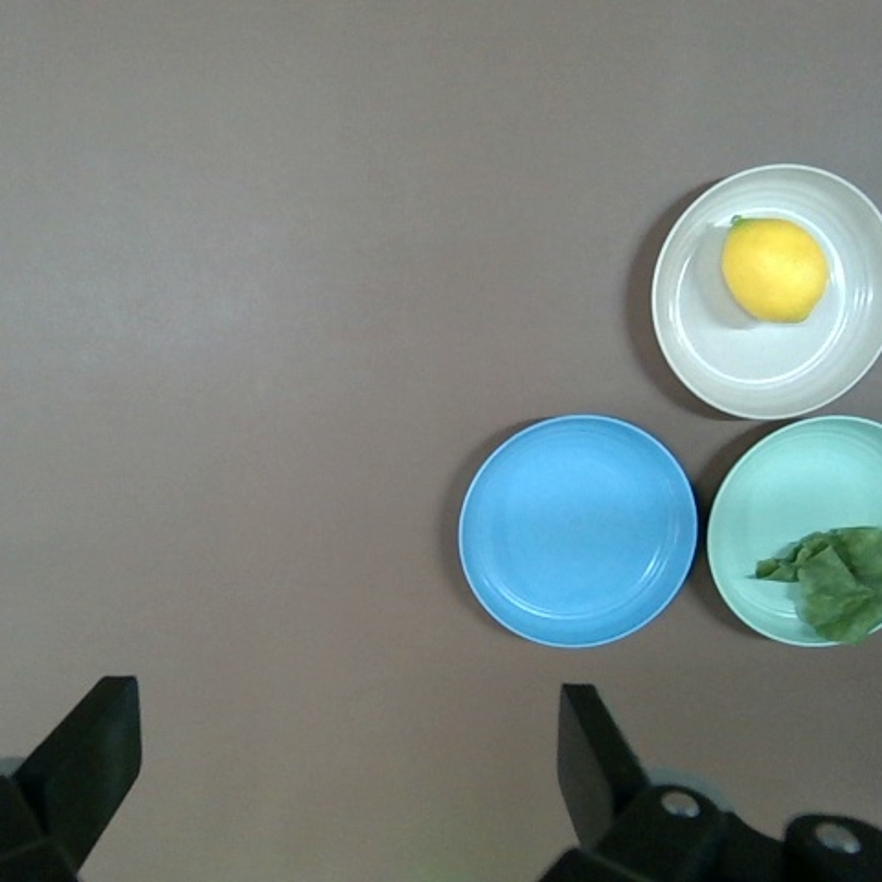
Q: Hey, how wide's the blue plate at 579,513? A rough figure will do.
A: About 20 cm, judging by the image.
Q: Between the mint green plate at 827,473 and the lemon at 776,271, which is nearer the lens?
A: The lemon, I think.
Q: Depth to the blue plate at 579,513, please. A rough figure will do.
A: 60 cm.
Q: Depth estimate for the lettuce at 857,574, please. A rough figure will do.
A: Close to 60 cm.
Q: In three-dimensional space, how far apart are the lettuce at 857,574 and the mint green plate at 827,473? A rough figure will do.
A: Estimated: 9 cm.
